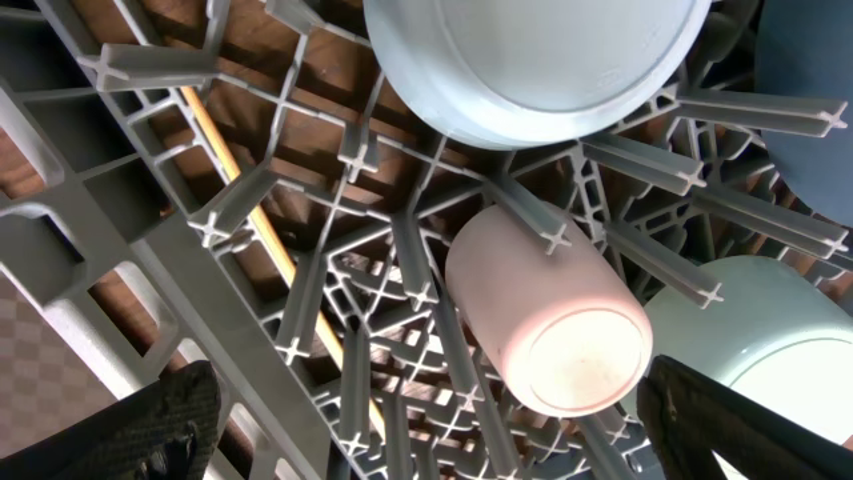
<question>Need the pink cup's length. Tell me briefly.</question>
<answer>Best guess, 102 millimeters.</answer>
<question>How much is the width of the pink cup? Answer in a sentence.</question>
<answer>I'd estimate 59 millimeters.</answer>
